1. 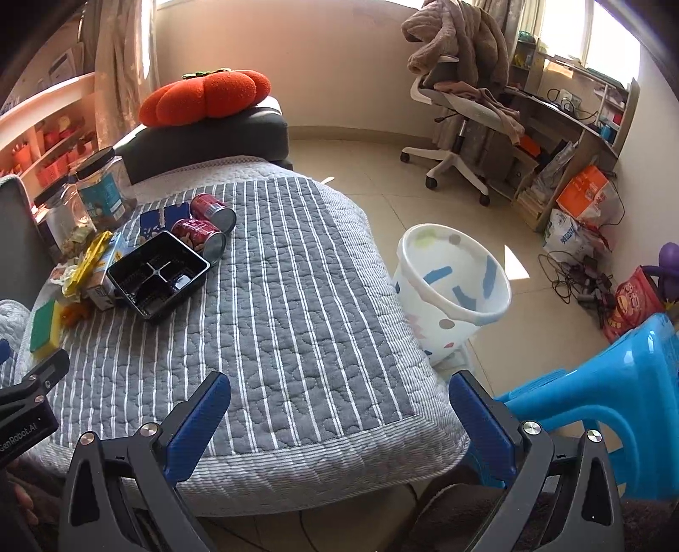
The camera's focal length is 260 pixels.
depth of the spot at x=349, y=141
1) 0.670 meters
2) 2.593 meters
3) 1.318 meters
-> 3
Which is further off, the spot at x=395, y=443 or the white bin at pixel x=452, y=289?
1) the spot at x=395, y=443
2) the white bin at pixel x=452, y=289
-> 2
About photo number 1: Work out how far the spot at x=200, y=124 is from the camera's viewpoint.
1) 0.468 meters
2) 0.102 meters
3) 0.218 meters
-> 1
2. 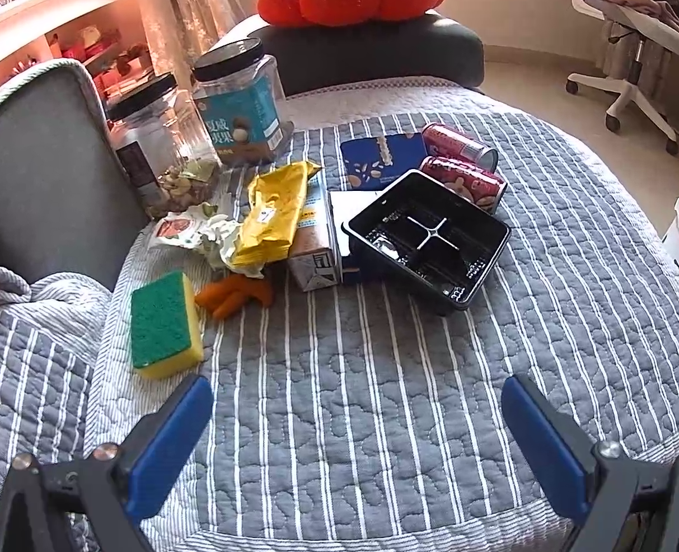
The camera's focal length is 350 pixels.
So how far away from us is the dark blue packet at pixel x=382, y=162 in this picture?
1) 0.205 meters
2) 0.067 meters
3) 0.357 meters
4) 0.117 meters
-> 3
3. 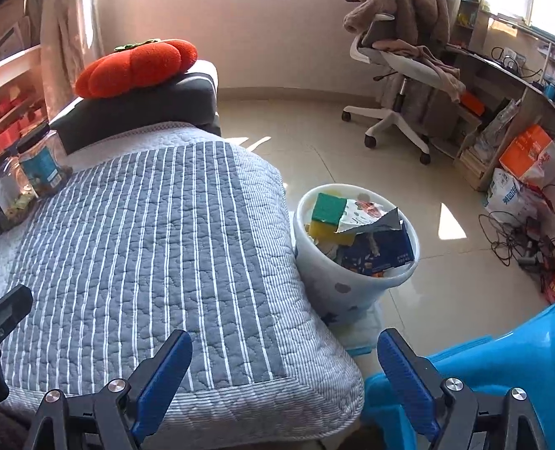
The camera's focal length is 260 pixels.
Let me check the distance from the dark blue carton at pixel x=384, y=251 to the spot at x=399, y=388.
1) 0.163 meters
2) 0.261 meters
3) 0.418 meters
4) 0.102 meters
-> 2
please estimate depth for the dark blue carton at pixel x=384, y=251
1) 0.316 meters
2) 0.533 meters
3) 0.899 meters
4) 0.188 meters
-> 1
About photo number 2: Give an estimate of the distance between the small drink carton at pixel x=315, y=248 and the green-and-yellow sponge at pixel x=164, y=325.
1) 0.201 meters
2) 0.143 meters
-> 2
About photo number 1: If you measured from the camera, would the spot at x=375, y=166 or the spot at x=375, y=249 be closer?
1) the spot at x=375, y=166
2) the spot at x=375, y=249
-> 2
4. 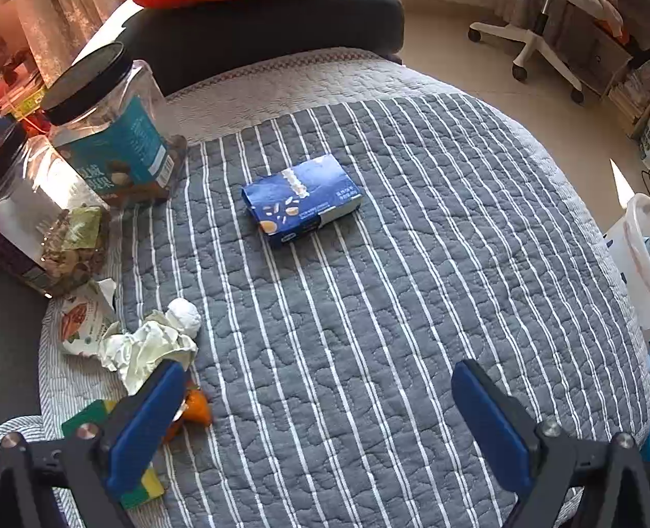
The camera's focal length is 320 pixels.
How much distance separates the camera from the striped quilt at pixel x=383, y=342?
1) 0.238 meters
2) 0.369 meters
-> 1
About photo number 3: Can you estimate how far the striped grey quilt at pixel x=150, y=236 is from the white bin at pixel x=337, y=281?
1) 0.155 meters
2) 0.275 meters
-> 2
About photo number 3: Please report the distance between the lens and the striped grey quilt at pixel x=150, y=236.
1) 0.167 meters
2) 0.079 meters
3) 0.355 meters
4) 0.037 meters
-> 3
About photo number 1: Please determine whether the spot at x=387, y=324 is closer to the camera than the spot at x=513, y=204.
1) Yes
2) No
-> 1
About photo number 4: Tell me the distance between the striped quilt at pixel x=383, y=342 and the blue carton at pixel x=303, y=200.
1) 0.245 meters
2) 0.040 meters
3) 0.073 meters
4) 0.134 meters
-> 4
